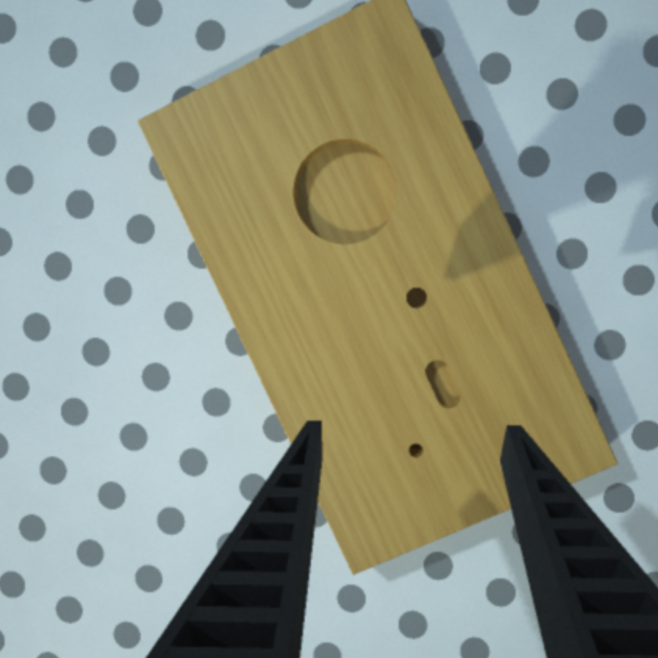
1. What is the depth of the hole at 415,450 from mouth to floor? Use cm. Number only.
0.8
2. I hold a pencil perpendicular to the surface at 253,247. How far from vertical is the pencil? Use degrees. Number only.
0
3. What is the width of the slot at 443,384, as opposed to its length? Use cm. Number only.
0.7
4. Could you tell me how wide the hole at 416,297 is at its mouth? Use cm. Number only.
0.6
